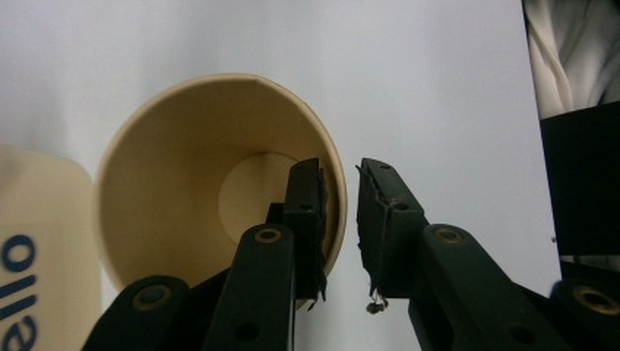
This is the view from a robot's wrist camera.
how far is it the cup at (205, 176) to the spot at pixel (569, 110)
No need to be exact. 8 inches
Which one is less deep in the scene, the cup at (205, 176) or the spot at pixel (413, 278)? The spot at pixel (413, 278)
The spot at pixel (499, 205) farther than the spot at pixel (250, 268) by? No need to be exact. 4 inches
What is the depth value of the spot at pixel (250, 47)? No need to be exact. 7 inches
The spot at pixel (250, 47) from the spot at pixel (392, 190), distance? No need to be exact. 5 inches
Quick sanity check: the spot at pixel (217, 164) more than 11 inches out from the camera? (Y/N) N
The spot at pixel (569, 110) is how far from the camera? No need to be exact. 7 inches
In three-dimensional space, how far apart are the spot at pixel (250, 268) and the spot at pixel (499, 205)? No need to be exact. 6 inches
